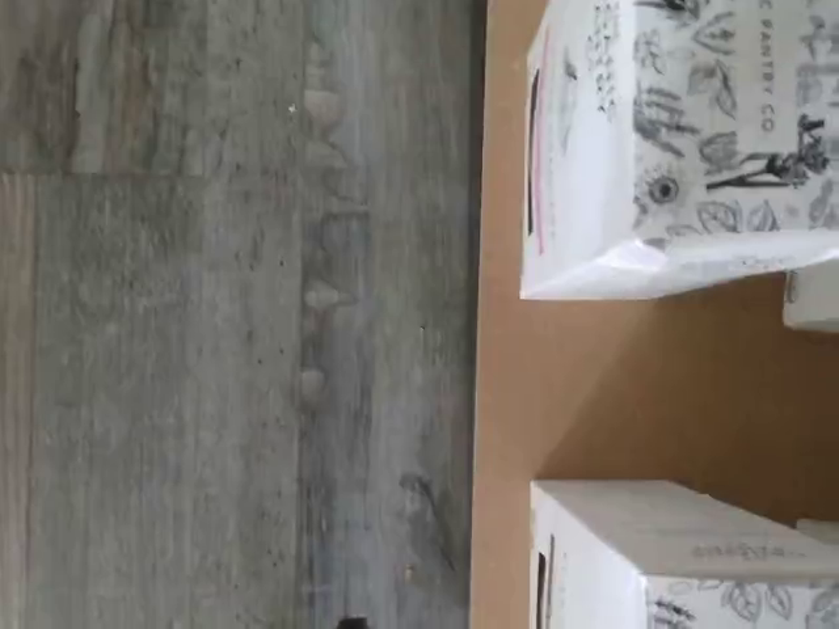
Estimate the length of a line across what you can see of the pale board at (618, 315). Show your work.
Actual span ~ 14.2 cm
Edges: (478, 314), (780, 317)
Apparent span = sqrt((780 - 478)**2 + (317 - 314)**2) = 302 px
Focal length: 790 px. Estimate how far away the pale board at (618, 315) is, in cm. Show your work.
Depth = focal length * actual span / apparent span = 790 * 14.2 / 302 = 37.1 cm
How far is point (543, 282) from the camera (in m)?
0.321
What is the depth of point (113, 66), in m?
0.441
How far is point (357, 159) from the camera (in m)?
0.447
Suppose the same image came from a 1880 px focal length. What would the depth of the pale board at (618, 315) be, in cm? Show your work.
Depth = focal length * actual span / apparent span = 1880 * 14.2 / 302 = 88.4 cm
